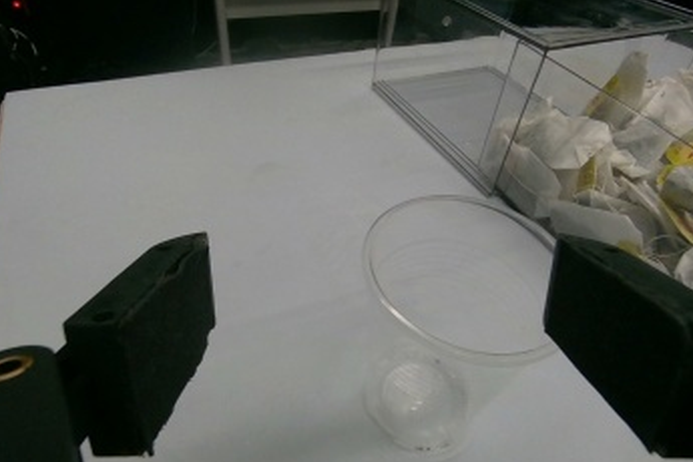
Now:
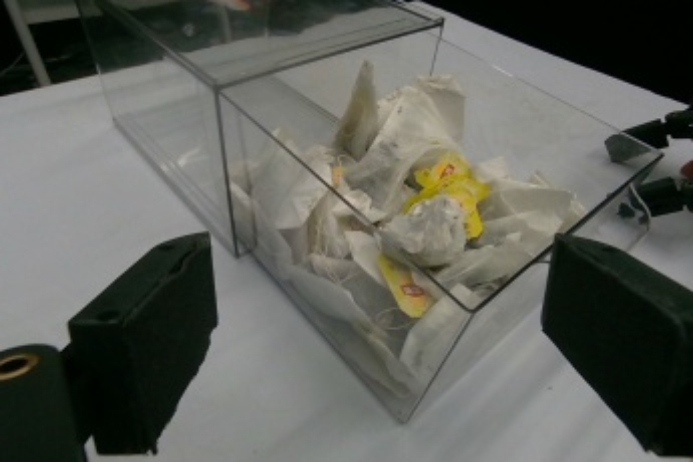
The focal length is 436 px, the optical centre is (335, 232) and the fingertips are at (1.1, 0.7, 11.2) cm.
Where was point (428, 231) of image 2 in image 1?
out of view
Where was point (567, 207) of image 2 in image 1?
out of view
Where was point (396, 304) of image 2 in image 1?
[675, 231]
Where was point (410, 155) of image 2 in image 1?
[680, 128]
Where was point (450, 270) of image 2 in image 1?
out of view
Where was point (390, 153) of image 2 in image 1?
[658, 125]
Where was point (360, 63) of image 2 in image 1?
[627, 53]
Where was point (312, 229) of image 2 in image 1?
[586, 173]
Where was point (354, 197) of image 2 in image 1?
[621, 155]
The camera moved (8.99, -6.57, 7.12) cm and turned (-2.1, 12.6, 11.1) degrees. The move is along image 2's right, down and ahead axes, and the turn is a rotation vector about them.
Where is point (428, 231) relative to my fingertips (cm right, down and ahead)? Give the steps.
Match in image 1: out of view, so can't triangulate
Depth ≈ 17.8 cm
Right of the camera = (x − centre x) × depth ÷ focal length = (428 − 335) × 17.8 ÷ 436 = 3.8 cm
Down from the camera = (y − centre y) × depth ÷ focal length = (231 − 232) × 17.8 ÷ 436 = 0.0 cm
Offset = (right, down, depth) − fingertips = (3.8, 0.0, 17.8) − (1.1, 0.7, 11.2) = (2.7, -0.7, 6.6) cm
Between the fingers? no
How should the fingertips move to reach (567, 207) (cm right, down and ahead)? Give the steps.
Match in image 1: out of view, so can't triangulate
Depth ≈ 19.8 cm
Right of the camera = (x − centre x) × depth ÷ focal length = (567 − 335) × 19.8 ÷ 436 = 10.5 cm
Down from the camera = (y − centre y) × depth ÷ focal length = (207 − 232) × 19.8 ÷ 436 = -1.1 cm
Offset = (right, down, depth) − fingertips = (10.5, -1.1, 19.8) − (1.1, 0.7, 11.2) = (9.4, -1.8, 8.6) cm
Between the fingers? no
